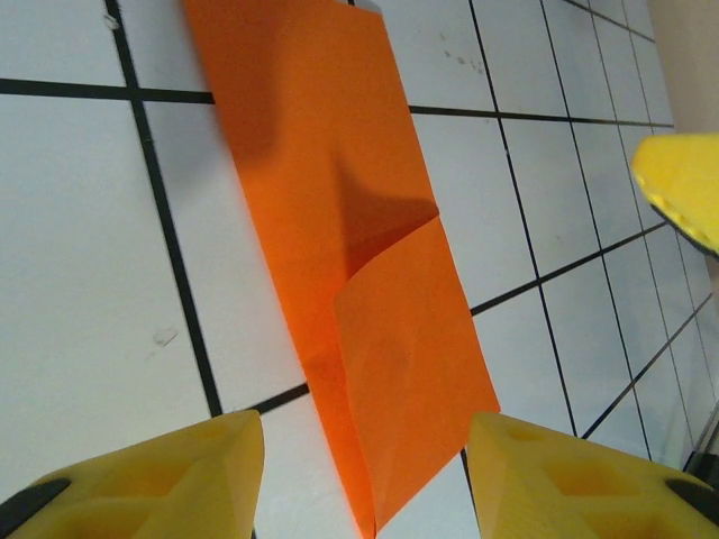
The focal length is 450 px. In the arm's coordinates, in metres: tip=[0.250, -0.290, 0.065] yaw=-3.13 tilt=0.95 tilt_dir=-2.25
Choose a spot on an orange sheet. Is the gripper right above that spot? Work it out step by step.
Orange sheet: pixel (303, 75)
Spot straight below the gripper: (243, 415)
Gap right in the picture ≈ 0.015 m
Gap up in the picture ≈ 0.122 m
Picture right, in the arm's axes = (cos(yaw), sin(yaw)) = (cos(-3.13), sin(-3.13)) = (-1.000, -0.012)
Picture up, in the arm's axes = (-sin(yaw), cos(yaw)) = (0.012, -1.000)
Move = gap right × picture right + gap up × picture up = 0.015 × (-1.000, -0.012) + 0.122 × (0.012, -1.000) = (-0.014, -0.122) m
Target = tip + move = (0.250, -0.290) + (-0.014, -0.122) = (0.236, -0.412) m
Length of the move = √((-0.014)² + (-0.122)²) = 0.123 m
Lined up (within 0.02 m)? 0.123 ≥ 0.02, so no
